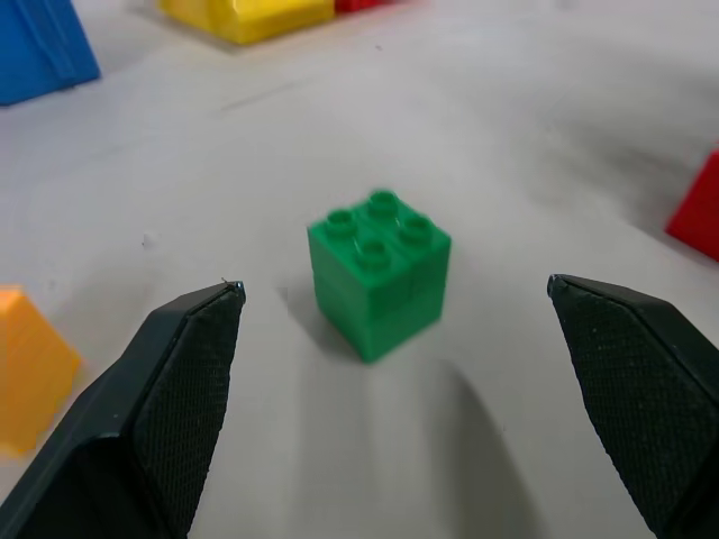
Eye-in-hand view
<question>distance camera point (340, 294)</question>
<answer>0.133 m from the camera.</answer>
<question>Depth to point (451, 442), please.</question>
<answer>Around 0.123 m.</answer>
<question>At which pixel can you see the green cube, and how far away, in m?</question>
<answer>(379, 271), 0.122 m</answer>
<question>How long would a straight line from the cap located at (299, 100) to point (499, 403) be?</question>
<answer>I don't see the cap anywhere in the frame.</answer>
